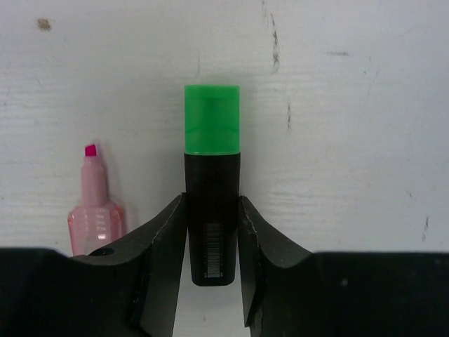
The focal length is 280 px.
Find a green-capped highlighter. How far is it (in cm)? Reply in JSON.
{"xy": [212, 105], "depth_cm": 12.3}
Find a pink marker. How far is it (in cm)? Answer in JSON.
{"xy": [95, 221], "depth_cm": 14.0}
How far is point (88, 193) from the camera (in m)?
0.141
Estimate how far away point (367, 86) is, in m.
0.139
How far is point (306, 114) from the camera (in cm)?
14.2
